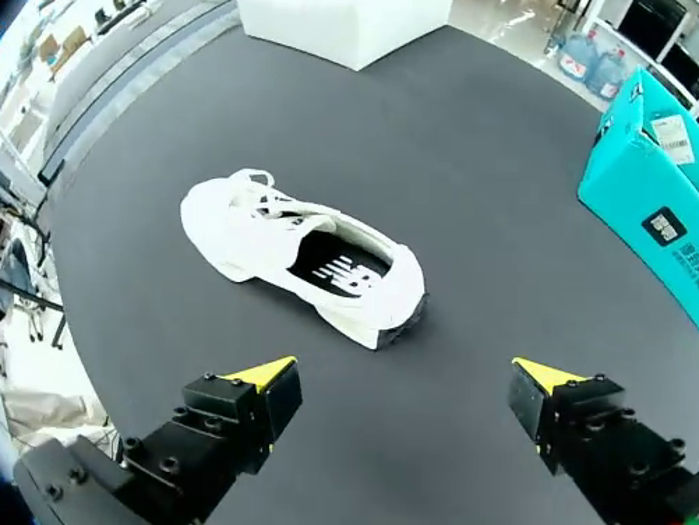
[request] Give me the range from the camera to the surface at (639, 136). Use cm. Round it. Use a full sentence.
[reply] The distance between the lens and the surface at (639, 136) is 17 cm.
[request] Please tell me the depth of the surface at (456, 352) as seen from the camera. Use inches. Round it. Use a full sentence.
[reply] The surface at (456, 352) has a depth from the camera of 11 in.
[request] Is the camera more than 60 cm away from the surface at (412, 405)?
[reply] no
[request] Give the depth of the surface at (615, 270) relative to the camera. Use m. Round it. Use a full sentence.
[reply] Relative to the camera, the surface at (615, 270) sits at a depth of 0.28 m.
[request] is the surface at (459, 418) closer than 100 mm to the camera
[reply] no
